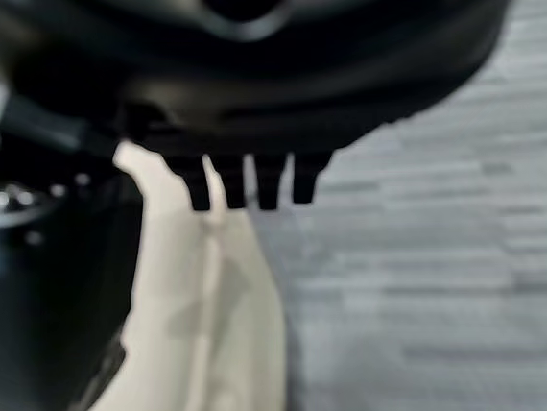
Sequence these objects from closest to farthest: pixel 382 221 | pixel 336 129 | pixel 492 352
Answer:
pixel 336 129 < pixel 492 352 < pixel 382 221

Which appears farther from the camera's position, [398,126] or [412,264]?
[398,126]

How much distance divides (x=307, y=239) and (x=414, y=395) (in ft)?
1.089

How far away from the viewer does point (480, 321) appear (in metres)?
0.512

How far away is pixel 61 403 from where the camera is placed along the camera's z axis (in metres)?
0.067

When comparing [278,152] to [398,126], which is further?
[398,126]

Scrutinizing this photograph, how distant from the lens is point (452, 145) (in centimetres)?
71.4

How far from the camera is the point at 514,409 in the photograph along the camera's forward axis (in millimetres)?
441

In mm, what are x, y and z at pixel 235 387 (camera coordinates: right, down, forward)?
(-26, 124, 194)

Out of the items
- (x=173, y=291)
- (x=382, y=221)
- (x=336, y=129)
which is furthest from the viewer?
(x=382, y=221)

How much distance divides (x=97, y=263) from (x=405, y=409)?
0.572 metres

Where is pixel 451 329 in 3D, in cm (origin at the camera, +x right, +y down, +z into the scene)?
(31.1, 21.8, 51.3)

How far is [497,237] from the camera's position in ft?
1.899

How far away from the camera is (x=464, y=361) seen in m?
0.486

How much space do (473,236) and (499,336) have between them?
186mm

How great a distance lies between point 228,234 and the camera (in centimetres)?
20.2

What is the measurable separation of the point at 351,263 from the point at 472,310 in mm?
218

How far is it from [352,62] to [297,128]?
1.8 centimetres

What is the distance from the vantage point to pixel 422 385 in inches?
18.89

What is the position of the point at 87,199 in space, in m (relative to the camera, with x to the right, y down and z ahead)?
(-0.038, -0.001, 0.058)

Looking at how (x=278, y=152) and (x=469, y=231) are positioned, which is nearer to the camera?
(x=278, y=152)

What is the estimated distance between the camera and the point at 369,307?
1.826ft

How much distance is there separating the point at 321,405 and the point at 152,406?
1.491ft
